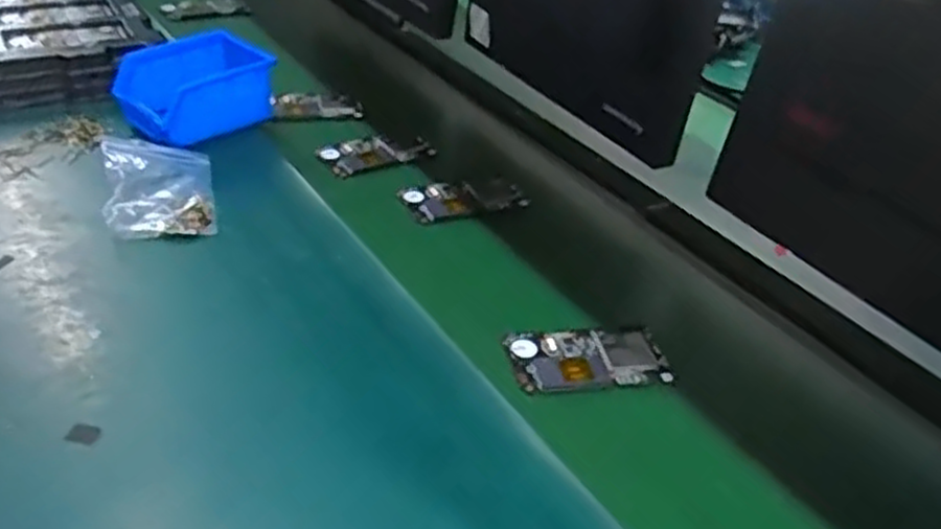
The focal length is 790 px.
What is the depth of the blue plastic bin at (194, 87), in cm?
84.6
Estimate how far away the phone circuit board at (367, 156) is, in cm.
87.3
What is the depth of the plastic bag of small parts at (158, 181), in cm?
73.2
